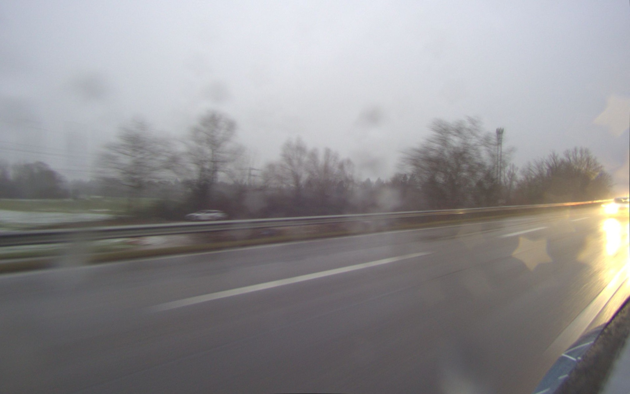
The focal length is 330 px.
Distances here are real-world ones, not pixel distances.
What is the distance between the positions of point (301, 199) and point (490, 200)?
39.1 meters

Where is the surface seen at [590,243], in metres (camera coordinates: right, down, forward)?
(8.60, 1.49, 10.03)

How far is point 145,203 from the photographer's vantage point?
4496cm

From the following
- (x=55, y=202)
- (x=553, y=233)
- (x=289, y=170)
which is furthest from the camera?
(x=289, y=170)

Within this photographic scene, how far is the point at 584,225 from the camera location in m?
16.0

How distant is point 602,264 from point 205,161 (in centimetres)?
4916

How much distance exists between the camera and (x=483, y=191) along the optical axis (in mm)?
31774

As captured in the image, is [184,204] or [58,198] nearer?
[58,198]

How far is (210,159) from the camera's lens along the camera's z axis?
180 feet

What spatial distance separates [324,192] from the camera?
69.7 meters

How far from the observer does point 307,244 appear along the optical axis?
10165 millimetres

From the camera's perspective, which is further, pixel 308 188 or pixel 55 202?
pixel 308 188

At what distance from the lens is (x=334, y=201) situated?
2781 inches

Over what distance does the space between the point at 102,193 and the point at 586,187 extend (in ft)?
287

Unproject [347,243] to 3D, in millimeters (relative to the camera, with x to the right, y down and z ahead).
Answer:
(1178, 1518, 10304)

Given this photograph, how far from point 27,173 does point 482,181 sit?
40.3m

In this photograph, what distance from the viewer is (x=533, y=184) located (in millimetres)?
48382

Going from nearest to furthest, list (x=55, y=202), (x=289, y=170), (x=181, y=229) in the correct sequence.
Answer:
(x=181, y=229), (x=55, y=202), (x=289, y=170)

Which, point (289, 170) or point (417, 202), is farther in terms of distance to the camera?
point (289, 170)

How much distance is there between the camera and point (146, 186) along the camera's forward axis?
41.7m

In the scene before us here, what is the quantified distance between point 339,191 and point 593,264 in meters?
71.8

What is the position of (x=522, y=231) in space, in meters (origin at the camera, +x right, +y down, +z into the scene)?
(8.99, 1.55, 13.81)

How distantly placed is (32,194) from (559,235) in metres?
41.4
